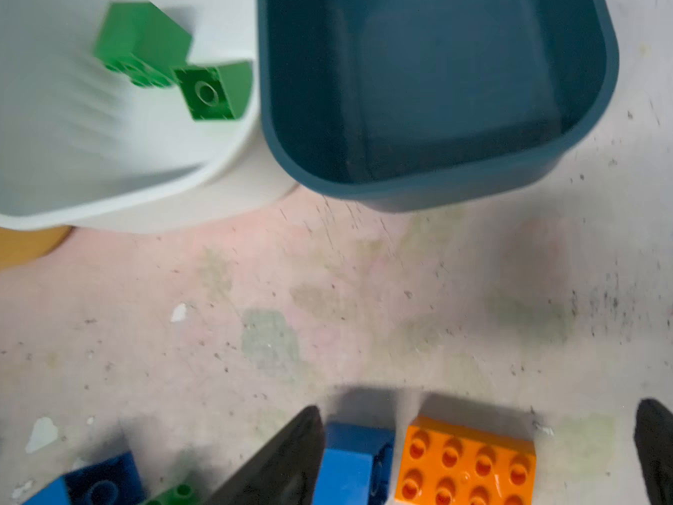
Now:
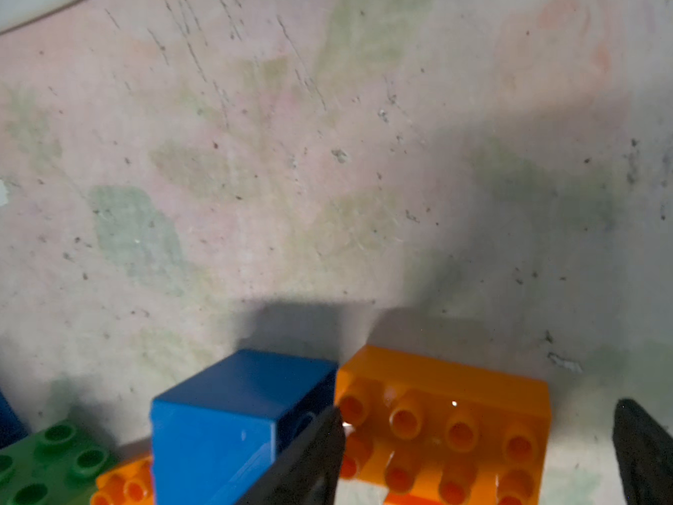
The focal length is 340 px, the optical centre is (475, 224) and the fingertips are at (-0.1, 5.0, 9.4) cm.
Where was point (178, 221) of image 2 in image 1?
[300, 332]
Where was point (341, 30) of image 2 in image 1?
[415, 227]
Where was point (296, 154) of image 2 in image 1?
[382, 293]
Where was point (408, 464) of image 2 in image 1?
[449, 491]
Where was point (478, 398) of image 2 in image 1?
[492, 445]
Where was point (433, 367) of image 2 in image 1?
[461, 430]
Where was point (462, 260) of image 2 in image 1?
[479, 359]
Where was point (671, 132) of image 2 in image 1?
[592, 287]
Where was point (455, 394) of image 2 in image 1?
[478, 442]
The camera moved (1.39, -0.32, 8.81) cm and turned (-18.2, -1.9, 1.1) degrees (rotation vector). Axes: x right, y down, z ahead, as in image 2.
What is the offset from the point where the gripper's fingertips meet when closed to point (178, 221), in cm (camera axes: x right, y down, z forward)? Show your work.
Match in image 1: (300, 332)
Lens distortion: small
With the camera's turn undone = (300, 332) rotated by (18.2, 1.9, -1.1) degrees = (323, 223)
Shift in x = 323 - 178 = 145 px
Pixels from centre = 323 - 475 = -152 px
Depth = (focal length * move right - pixels from centre * move ahead) / shift = (340 * 1.39 - (-152) * 8.81) / 145 = (472.6 - (-1339.12)) / 145 = 1811.72 / 145 = 12.5 cm
Right of the camera = (x - centre x) * depth / focal length = (178 - 475) * 12.5 / 340 = -10.9 cm
Down from the camera = (y - centre y) * depth / focal length = (221 - 224) * 12.5 / 340 = -0.1 cm
From the fingertips = (right, down, depth) - fingertips = (-10.9, -0.1, 12.5) - (-0.1, 5.0, 9.4) = (-10.8, -5.1, 3.1) cm
Would closing now pinch that exact spot? no
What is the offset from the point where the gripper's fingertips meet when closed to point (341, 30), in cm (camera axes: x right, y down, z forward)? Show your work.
Match in image 1: (415, 227)
Lens distortion: small, but non-square pixels can throw off triangulation
Depth: about 11.2 cm
Right of the camera: about -4.5 cm
Down from the camera: about -6.0 cm
From the fingertips = (right, down, depth) - fingertips = (-4.5, -6.0, 11.2) - (-0.1, 5.0, 9.4) = (-4.4, -11.0, 1.8) cm
Would closing now pinch that exact spot? no
